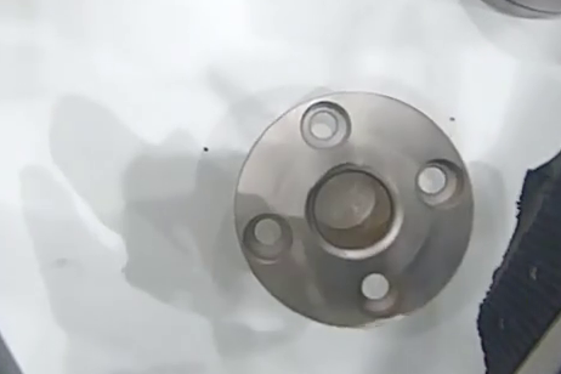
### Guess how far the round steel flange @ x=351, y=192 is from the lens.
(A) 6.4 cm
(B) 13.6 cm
B

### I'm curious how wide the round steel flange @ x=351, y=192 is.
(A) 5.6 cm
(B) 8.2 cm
A

